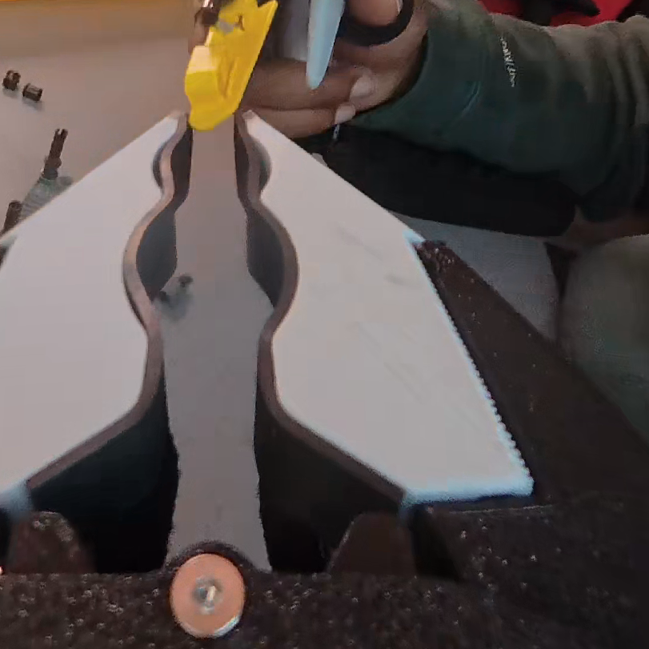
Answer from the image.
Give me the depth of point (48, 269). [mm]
It's roughly 86mm from the lens.

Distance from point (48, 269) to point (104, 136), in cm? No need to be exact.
It comes to 24cm.

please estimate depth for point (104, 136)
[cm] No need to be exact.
Depth: 30cm.

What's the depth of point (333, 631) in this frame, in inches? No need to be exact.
The camera is 2in from point (333, 631).

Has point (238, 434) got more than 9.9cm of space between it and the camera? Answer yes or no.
Yes.

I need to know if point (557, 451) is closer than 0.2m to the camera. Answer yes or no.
Yes.

